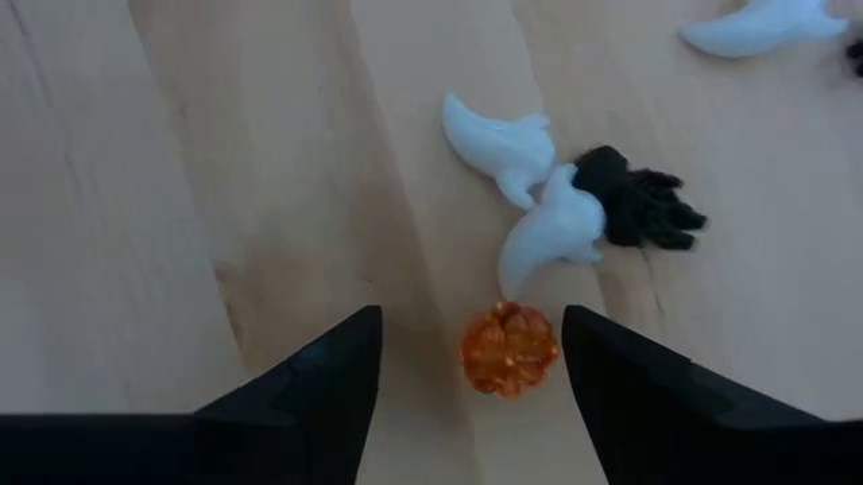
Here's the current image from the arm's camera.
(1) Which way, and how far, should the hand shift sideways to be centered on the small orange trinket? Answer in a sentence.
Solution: That's 0.6 centimetres to the right.
